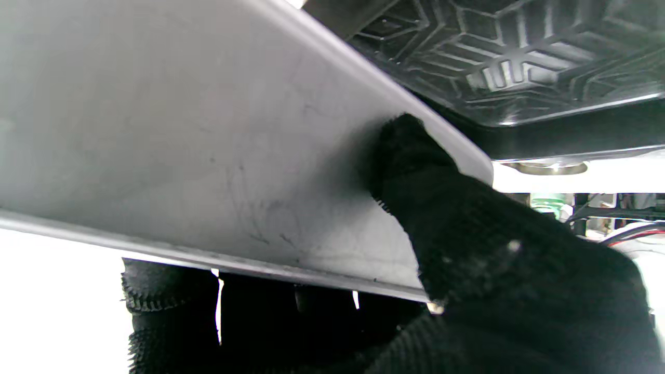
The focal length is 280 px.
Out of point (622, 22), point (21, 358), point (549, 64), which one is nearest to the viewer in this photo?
point (622, 22)

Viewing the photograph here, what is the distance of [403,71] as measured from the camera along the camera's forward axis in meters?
0.313

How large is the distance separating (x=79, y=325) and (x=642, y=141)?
96.7cm

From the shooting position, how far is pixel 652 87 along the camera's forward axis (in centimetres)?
28.1

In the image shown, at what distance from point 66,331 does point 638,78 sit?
977 mm

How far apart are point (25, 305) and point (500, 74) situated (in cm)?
88.0

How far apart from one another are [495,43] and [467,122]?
175 mm

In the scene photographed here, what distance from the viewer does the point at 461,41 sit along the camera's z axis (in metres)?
0.258

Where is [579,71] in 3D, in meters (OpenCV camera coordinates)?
(0.250, -0.117, 0.275)

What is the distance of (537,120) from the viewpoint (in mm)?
382

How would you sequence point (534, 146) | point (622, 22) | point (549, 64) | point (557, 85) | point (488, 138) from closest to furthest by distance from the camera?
point (622, 22) → point (549, 64) → point (557, 85) → point (534, 146) → point (488, 138)

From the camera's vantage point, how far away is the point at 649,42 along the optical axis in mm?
224

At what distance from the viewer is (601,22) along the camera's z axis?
0.213 m

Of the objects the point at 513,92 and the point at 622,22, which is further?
the point at 513,92

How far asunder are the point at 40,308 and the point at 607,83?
96.3 cm

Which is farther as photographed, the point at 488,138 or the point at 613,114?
the point at 488,138

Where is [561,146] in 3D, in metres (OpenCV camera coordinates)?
(0.304, -0.057, 0.363)

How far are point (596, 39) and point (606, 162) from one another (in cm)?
43.2

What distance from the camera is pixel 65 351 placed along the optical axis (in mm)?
568

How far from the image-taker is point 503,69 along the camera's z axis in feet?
0.951

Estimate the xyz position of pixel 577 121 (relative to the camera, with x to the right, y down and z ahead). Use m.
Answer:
(0.313, -0.086, 0.349)

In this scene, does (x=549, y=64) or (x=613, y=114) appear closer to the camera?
(x=549, y=64)

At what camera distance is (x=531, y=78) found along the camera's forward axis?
0.976 feet
